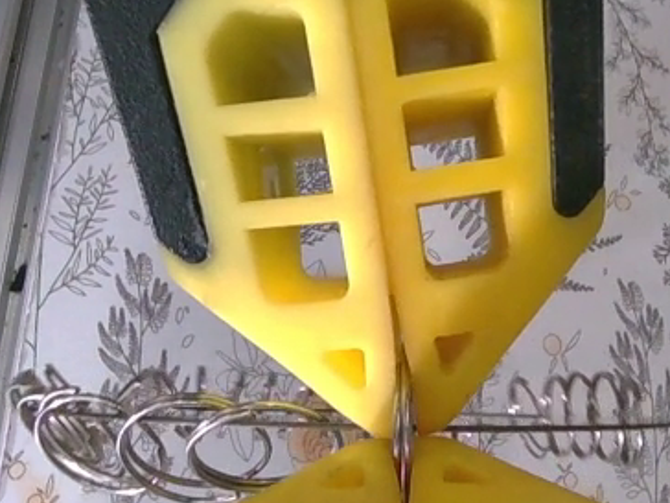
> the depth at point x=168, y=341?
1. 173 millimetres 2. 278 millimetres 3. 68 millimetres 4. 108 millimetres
2
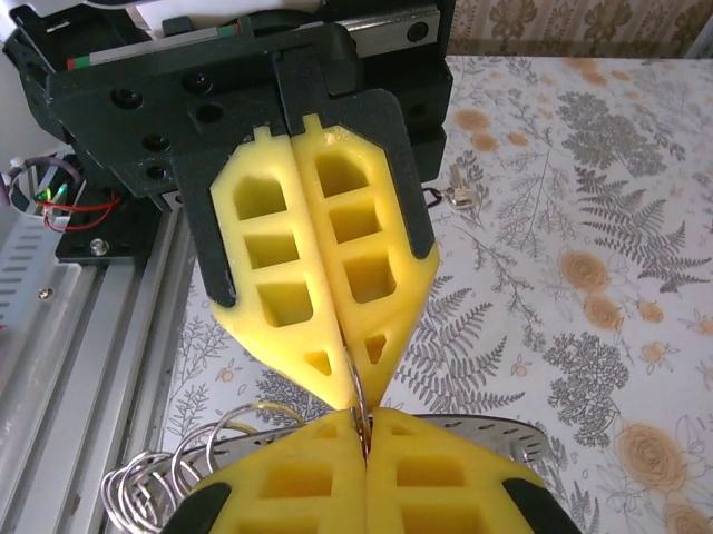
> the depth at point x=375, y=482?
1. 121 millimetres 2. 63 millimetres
2
